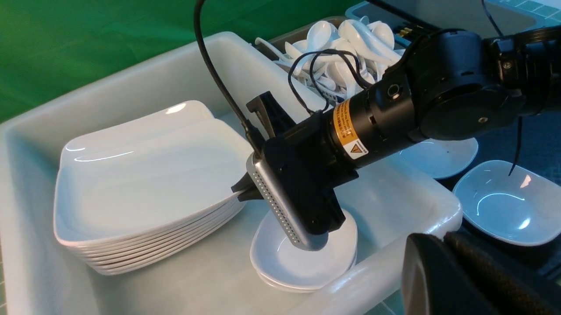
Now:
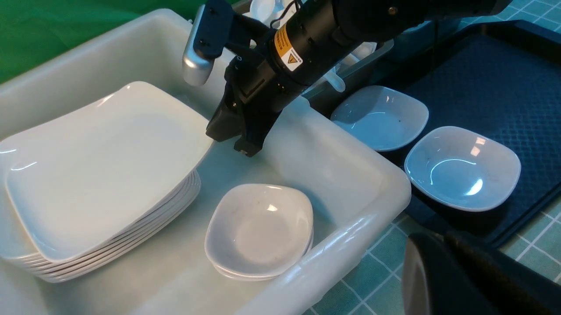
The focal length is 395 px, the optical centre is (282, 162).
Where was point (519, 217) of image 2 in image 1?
out of view
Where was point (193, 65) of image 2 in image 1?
moved
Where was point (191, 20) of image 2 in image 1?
[252, 43]
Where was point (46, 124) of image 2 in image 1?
[112, 128]
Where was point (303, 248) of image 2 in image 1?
[346, 266]
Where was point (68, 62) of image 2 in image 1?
[137, 73]
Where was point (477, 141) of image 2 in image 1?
[527, 177]
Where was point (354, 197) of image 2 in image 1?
[401, 219]
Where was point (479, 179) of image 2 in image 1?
[528, 215]
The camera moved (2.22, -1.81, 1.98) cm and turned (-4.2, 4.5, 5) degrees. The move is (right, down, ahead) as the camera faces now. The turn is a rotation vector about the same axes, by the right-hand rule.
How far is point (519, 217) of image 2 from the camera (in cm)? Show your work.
Match in image 1: out of view, so can't triangulate
Depth ≈ 48.3 cm
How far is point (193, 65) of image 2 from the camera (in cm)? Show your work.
Match in image 1: it moved, so can't triangulate
Depth ≈ 32.0 cm
